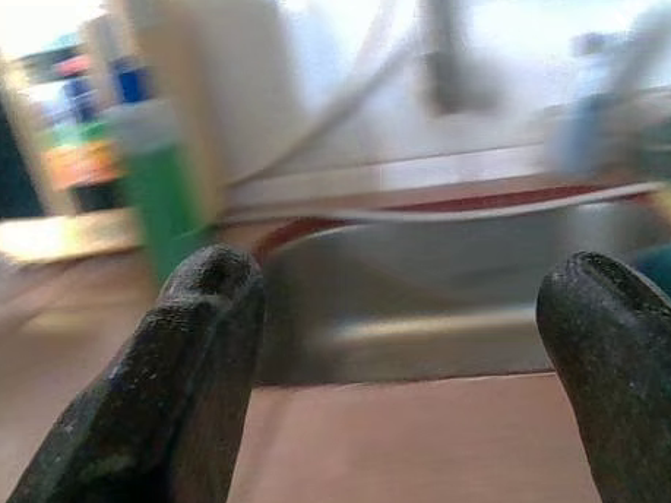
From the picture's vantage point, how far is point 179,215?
0.51 metres

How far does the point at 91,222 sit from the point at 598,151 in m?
0.54

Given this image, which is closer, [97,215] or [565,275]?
[565,275]

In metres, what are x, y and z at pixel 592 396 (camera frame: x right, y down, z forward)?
(0.037, 0.021, 0.084)

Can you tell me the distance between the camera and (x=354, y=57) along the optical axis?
0.68 metres

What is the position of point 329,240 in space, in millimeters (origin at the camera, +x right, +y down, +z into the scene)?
(-6, -13, 668)

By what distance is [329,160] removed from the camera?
73.0 centimetres

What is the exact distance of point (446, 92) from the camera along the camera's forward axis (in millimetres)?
612

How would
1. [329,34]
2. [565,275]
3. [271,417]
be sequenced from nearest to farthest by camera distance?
[565,275] → [271,417] → [329,34]

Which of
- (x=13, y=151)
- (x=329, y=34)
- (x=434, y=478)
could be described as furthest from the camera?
(x=329, y=34)

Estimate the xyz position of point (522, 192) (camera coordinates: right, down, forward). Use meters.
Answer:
(0.210, -0.067, 0.649)

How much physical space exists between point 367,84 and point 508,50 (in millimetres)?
164

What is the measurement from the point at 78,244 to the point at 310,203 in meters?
0.27

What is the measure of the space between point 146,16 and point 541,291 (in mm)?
559

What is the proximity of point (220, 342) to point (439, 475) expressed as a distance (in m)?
0.24

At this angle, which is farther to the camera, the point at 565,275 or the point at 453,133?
the point at 453,133

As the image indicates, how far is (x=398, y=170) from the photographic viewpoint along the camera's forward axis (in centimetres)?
72.2

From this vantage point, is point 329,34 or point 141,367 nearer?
point 141,367

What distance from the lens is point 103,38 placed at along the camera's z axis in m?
0.53

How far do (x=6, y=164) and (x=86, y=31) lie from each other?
0.17 meters

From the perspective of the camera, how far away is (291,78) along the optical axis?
2.286ft

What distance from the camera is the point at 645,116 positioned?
21.86 inches

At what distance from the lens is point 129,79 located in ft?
1.59
